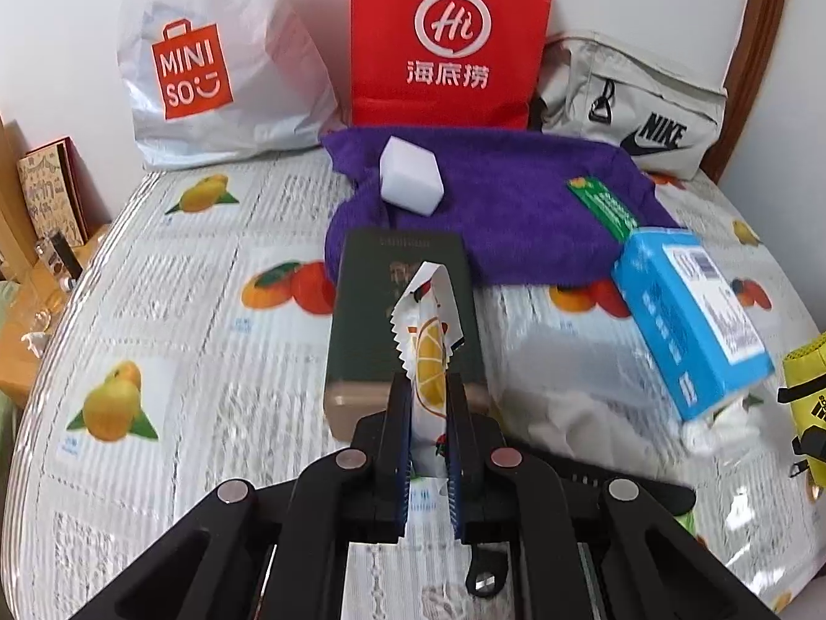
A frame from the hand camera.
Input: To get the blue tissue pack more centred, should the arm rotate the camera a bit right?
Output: yes
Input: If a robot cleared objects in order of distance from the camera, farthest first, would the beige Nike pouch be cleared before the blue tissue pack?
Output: yes
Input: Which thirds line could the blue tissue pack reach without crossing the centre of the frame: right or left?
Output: right
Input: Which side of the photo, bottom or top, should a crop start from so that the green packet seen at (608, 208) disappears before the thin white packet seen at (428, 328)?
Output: top
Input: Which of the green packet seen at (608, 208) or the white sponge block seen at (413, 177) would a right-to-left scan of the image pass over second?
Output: the white sponge block
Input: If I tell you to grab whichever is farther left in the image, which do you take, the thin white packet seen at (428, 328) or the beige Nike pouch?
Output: the thin white packet
